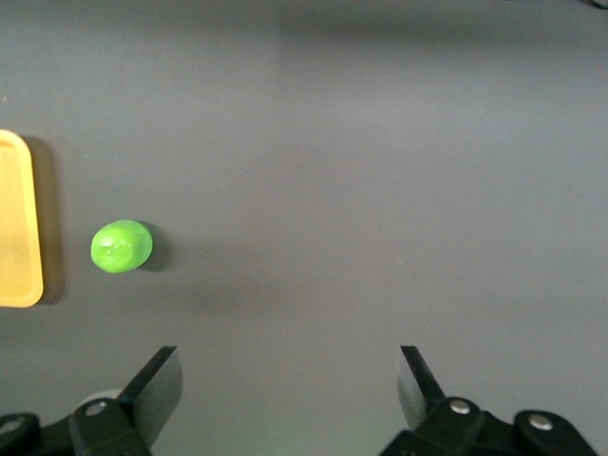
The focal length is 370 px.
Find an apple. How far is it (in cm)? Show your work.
Pixel: (120, 247)
Endpoints: (122, 219), (122, 272)
Size in pixels = 272 − 219 = 53 px
Physical size ≈ 7.9 cm
Distance = focal length × physical size ÷ size in pixels = 370 × 7.9 ÷ 53 = 55.2 cm
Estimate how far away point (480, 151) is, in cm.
52.9
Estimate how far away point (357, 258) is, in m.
0.567
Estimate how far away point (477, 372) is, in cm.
60.6
